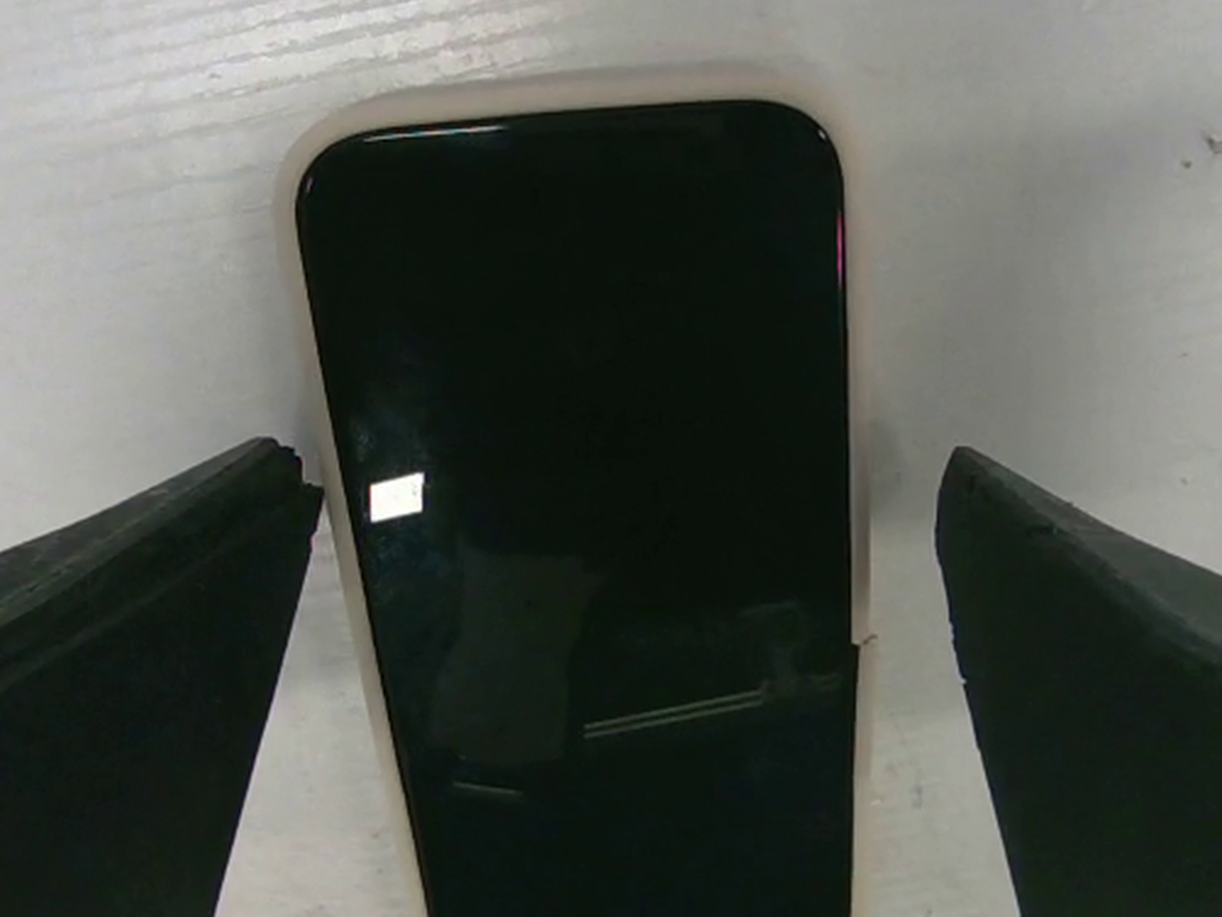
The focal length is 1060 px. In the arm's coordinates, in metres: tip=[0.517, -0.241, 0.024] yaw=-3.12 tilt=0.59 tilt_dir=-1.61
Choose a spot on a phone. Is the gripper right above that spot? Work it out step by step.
Phone: at (574, 235)
Where the gripper would land: (614, 464)
Gap right in the image ≈ -0.004 m
Gap up in the image ≈ 0.033 m
Image right, in the arm's axes = (cos(yaw), sin(yaw)) = (cos(-3.12), sin(-3.12)) = (-1.000, -0.022)
Image up, in the arm's axes = (-sin(yaw), cos(yaw)) = (0.022, -1.000)
Move = gap right × image right + gap up × image up = -0.004 × (-1.000, -0.022) + 0.033 × (0.022, -1.000) = (0.005, -0.033) m
Goal = tip + move = (0.517, -0.241) + (0.005, -0.033) = (0.522, -0.274) m
Distance to move = √(0.005² + (-0.033)²) = 0.033 m
Lined up (within 0.02 m)? 0.033 ≥ 0.02, so no
